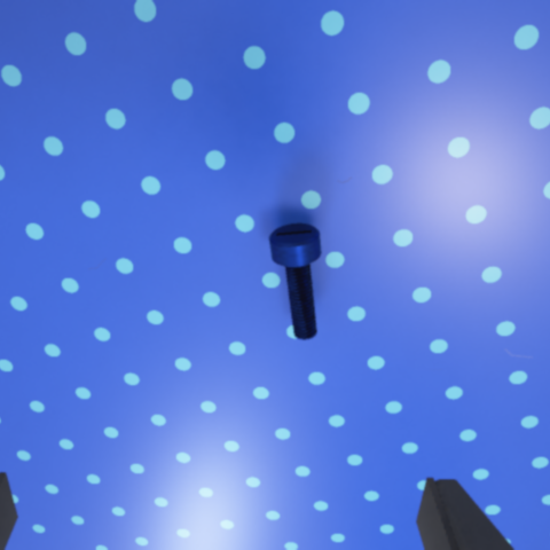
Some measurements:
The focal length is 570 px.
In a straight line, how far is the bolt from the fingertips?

7.8 centimetres

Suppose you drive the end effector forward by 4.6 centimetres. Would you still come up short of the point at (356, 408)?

yes

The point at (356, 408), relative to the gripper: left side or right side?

right

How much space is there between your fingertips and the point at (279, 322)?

9.6 centimetres

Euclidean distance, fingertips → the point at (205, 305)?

9.6 centimetres

